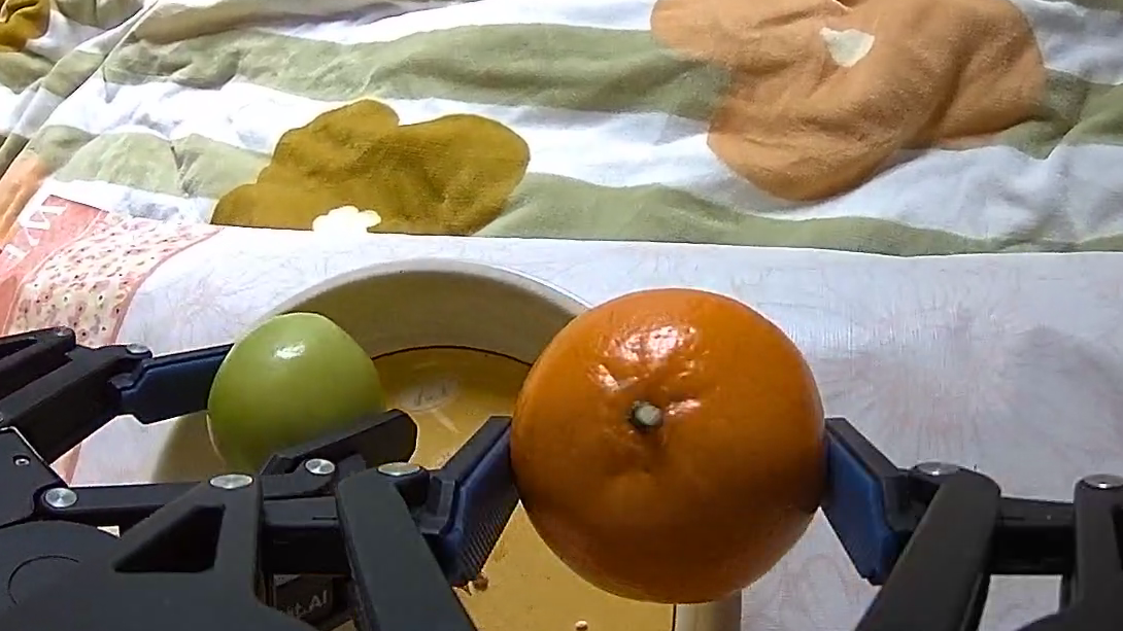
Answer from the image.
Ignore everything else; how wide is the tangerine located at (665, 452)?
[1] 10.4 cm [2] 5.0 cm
2
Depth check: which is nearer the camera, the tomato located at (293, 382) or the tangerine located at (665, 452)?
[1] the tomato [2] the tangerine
2
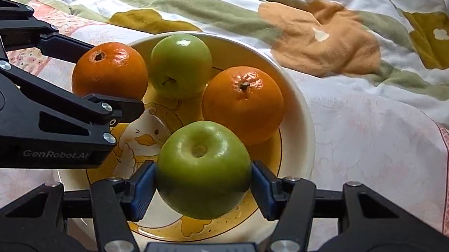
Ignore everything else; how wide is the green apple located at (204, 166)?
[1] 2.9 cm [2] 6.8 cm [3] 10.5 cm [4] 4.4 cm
4
